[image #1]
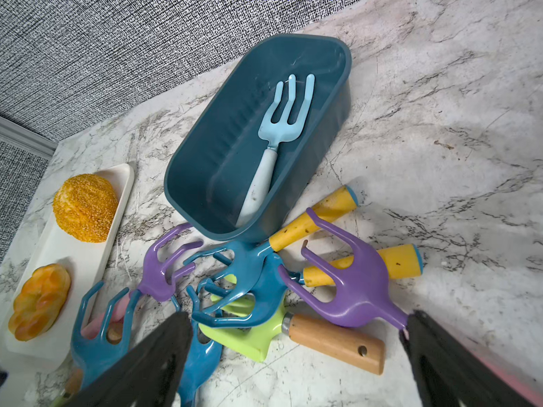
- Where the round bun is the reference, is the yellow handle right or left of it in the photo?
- right
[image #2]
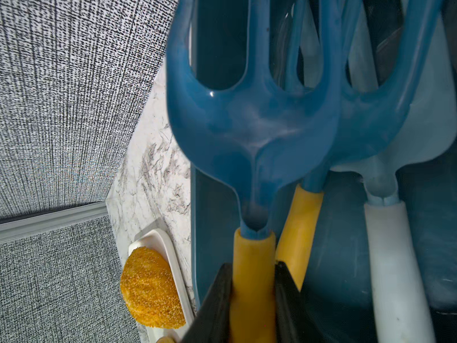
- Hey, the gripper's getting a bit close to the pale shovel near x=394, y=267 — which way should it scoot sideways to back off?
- left
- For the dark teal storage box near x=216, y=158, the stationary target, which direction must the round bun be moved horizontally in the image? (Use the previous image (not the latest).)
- right
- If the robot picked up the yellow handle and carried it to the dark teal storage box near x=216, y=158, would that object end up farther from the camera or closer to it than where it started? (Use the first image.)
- farther
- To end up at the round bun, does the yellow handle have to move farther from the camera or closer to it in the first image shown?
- farther
